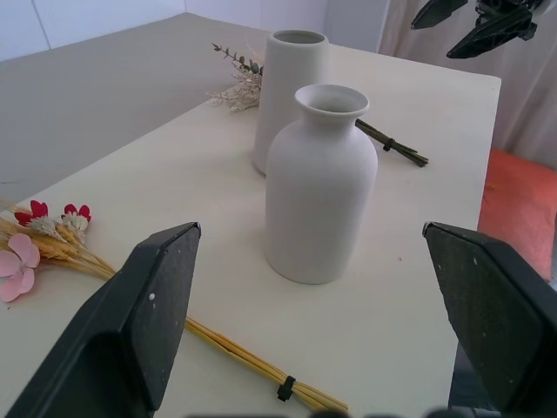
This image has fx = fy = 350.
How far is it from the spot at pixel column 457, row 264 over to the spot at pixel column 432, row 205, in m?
0.287 metres
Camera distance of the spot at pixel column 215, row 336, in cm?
22.6 centimetres
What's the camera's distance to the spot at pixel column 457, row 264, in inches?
3.4 inches
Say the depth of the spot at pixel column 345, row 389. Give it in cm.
21.0 centimetres
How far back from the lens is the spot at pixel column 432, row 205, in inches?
13.7 inches
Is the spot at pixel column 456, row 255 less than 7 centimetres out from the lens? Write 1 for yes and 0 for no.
0
